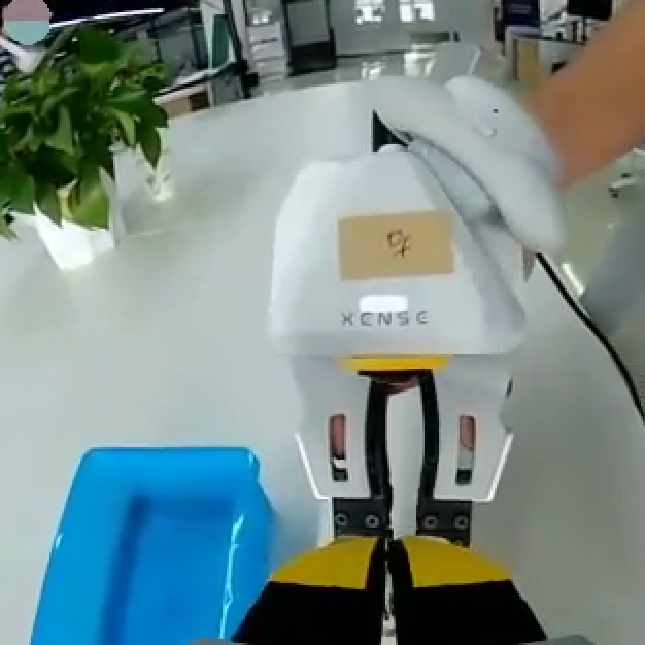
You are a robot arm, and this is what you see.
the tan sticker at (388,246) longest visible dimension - 0.024 m.
